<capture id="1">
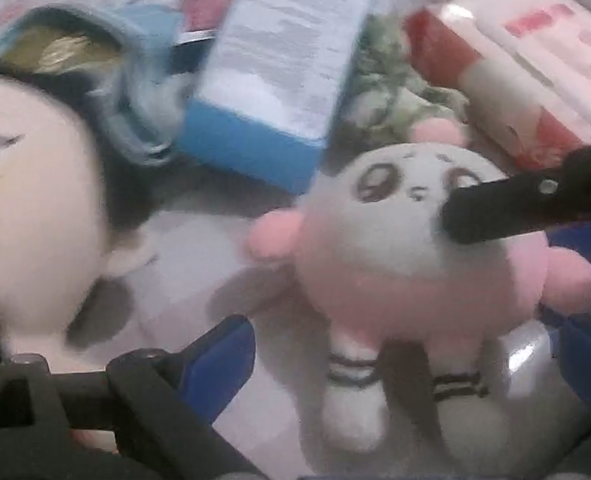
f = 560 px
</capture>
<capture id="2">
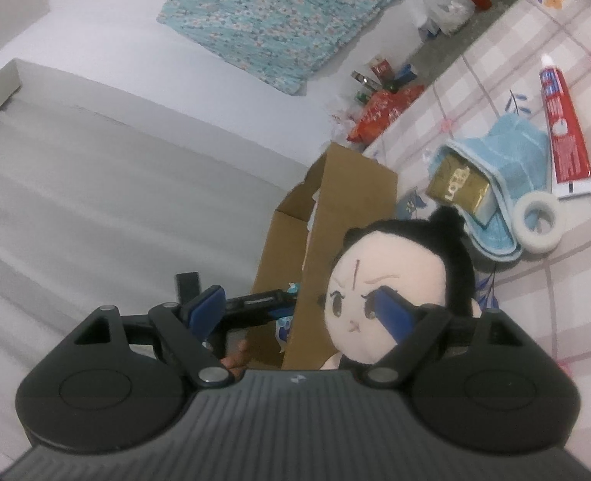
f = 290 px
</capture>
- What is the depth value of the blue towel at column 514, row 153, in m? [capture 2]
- 0.198 meters.
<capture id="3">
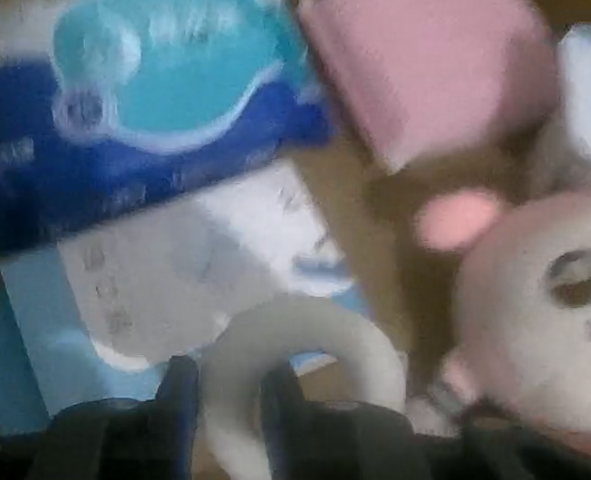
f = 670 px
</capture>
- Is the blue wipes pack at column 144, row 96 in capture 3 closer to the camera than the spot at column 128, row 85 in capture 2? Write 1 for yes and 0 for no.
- 1
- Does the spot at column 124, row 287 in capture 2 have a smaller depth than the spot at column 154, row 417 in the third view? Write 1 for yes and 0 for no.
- 0
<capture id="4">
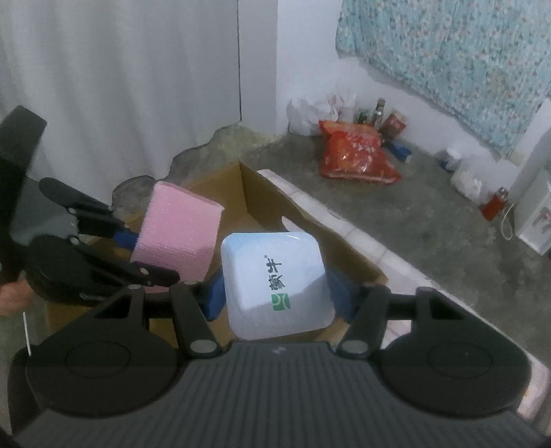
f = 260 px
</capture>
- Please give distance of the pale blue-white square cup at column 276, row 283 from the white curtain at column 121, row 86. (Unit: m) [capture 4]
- 1.067 meters.
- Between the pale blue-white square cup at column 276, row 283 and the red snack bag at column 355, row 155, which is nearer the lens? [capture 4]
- The pale blue-white square cup.
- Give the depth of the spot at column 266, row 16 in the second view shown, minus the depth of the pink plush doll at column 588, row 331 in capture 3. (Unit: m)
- 1.025 meters.
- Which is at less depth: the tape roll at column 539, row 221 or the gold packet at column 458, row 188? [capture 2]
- The tape roll.
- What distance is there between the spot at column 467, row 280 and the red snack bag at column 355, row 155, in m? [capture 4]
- 0.747 meters.
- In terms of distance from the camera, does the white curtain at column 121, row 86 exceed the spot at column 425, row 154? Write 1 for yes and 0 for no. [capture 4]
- 0
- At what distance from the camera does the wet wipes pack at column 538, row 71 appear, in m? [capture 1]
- 0.272 meters.
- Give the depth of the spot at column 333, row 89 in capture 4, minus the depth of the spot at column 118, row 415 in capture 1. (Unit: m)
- 1.378 meters.
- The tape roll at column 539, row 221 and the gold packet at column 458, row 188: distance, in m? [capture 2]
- 0.089 meters.
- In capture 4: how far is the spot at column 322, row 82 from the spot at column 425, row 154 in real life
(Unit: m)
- 0.755 meters.
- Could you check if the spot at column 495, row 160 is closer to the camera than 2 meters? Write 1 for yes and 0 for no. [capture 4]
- 1
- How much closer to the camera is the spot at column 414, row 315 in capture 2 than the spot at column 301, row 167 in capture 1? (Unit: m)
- 0.177 meters.
